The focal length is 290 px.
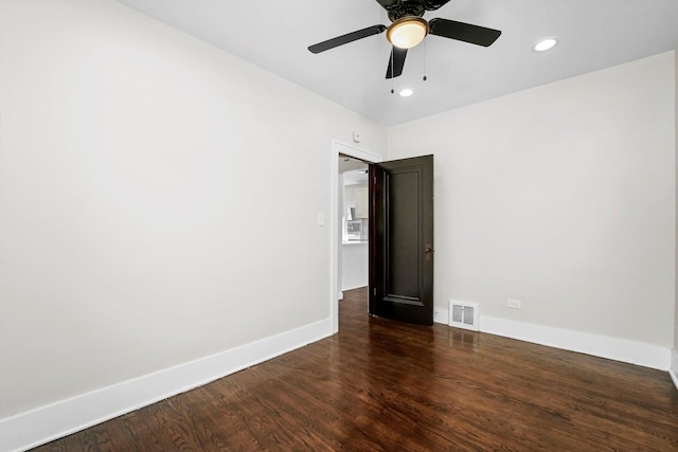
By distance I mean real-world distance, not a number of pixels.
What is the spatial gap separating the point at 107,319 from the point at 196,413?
0.85 metres

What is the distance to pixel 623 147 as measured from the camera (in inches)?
106

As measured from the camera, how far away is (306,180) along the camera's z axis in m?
3.15

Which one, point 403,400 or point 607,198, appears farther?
point 607,198

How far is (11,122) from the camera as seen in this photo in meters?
1.58

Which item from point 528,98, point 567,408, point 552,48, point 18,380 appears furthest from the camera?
point 528,98

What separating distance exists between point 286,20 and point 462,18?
4.18ft

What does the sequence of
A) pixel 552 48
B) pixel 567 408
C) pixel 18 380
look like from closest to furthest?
pixel 18 380 → pixel 567 408 → pixel 552 48

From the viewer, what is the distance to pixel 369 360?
2686mm

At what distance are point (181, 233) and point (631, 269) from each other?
12.9ft

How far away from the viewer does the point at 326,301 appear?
11.0 ft

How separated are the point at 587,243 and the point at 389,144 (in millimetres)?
2673

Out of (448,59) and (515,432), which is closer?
(515,432)

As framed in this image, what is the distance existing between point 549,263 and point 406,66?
2.51 m

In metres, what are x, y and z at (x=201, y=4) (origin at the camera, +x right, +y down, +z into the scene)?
(-0.93, -1.51, 1.96)

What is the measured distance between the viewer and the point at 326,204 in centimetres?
336

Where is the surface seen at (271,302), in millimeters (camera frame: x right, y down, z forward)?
(-657, 745, 2809)

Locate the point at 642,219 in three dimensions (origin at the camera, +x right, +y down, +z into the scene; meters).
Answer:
(2.75, -0.06, 2.61)

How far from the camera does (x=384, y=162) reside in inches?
160

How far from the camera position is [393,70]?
2.29 meters

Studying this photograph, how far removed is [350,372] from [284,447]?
949mm

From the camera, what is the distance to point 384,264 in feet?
13.3
